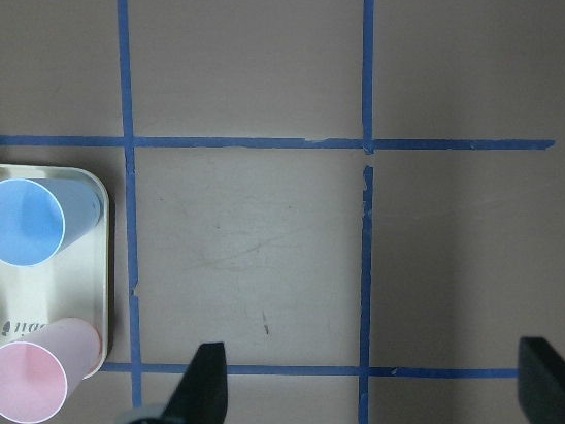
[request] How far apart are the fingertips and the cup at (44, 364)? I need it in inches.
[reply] roughly 17.2 in
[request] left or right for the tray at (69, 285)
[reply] left
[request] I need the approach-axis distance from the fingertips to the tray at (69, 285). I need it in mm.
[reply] roughly 327 mm
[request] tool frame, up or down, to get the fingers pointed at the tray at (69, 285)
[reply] down
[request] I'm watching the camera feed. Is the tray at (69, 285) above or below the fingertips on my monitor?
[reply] above
